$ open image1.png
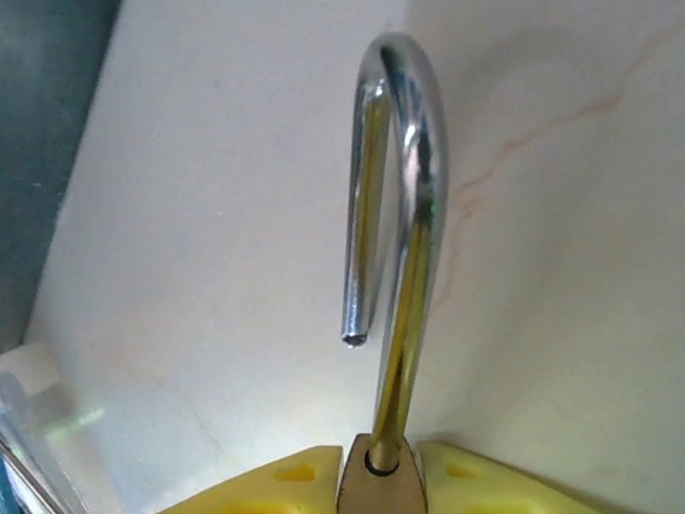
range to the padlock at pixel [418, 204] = 59 mm
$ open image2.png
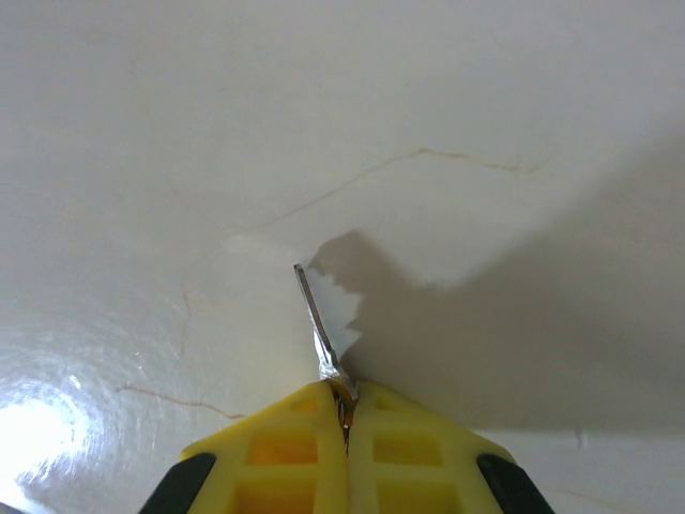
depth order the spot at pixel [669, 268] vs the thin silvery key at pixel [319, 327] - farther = the thin silvery key at pixel [319, 327]
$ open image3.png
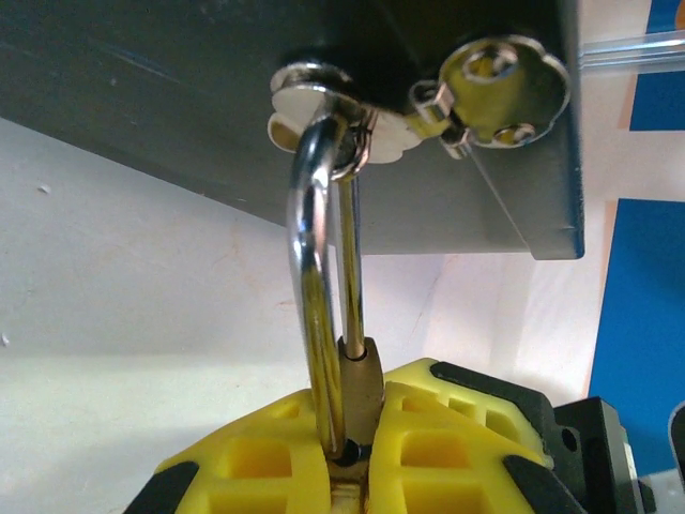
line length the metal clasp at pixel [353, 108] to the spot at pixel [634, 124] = 766 mm
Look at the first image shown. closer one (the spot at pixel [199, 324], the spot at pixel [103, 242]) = the spot at pixel [199, 324]
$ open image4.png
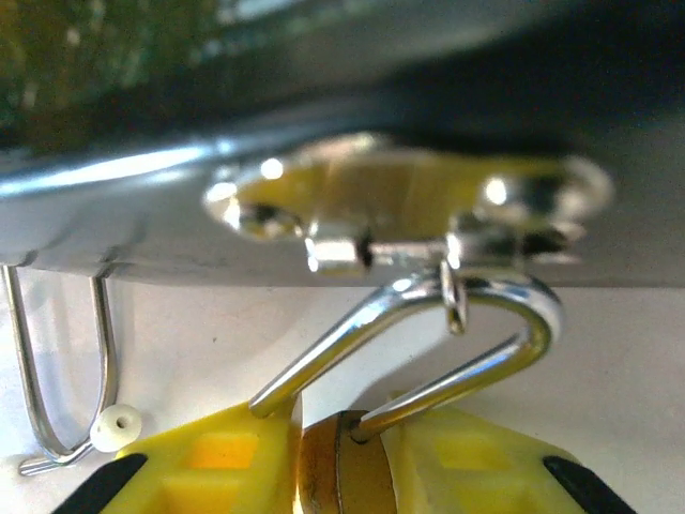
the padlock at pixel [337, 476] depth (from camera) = 78 mm
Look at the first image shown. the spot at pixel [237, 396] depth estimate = 131 mm
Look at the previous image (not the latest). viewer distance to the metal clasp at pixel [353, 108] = 54 mm
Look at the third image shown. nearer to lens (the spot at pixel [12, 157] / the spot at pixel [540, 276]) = the spot at pixel [12, 157]
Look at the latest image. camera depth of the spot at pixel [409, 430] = 71 mm
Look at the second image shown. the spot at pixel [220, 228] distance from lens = 92 mm
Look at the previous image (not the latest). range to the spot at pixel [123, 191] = 116 mm
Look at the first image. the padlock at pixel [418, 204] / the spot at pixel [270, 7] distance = 45 mm
